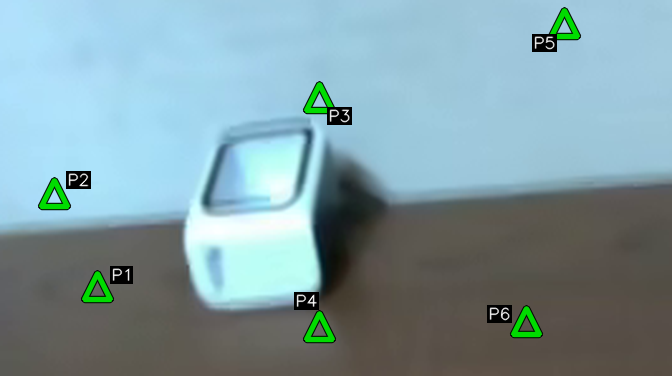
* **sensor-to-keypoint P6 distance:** 19.3 inches
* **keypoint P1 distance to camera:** 26.4 inches
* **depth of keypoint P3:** 26.1 inches
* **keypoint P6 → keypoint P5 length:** 9.0 inches
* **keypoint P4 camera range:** 21.4 inches
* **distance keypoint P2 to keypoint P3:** 10.3 inches
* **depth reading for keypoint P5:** 23.0 inches
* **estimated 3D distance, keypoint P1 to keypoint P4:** 8.3 inches
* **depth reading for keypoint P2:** 30.4 inches
